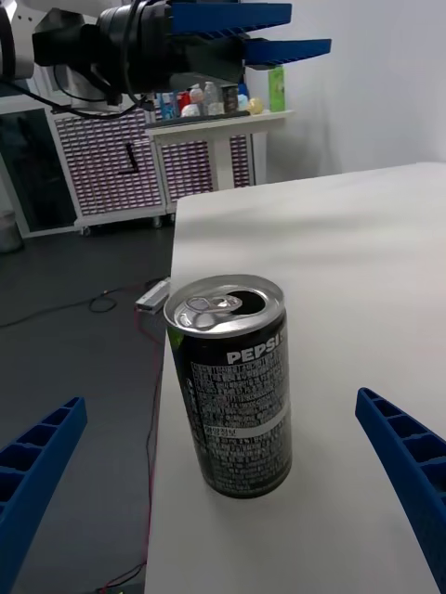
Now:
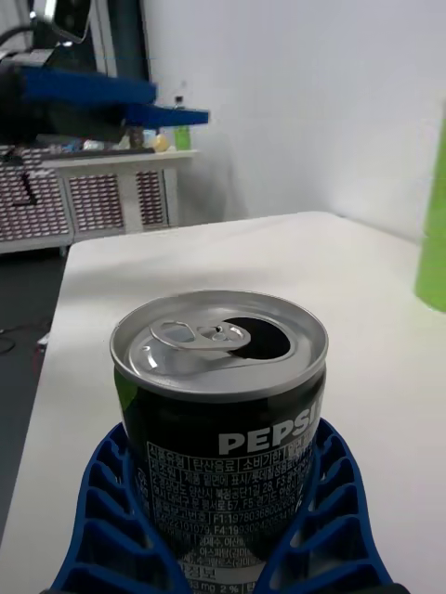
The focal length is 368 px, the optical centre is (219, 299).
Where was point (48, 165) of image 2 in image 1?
[151, 133]
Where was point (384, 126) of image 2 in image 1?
out of view
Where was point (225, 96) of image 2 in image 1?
hidden
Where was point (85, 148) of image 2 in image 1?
[183, 114]
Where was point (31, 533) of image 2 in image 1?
hidden
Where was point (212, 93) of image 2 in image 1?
hidden
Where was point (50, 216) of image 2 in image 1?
[145, 186]
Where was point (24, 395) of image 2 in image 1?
[127, 348]
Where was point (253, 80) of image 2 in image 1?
[357, 23]
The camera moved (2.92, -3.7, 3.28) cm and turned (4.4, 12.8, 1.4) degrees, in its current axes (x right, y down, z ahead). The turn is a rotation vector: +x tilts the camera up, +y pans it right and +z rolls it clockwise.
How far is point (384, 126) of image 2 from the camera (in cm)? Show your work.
Same point in image 1: out of view, so can't triangulate
Depth by eye ≈ 68.3 cm
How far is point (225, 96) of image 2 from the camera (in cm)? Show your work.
Same point in image 1: hidden, so can't triangulate
Depth by eye ≈ 147.0 cm
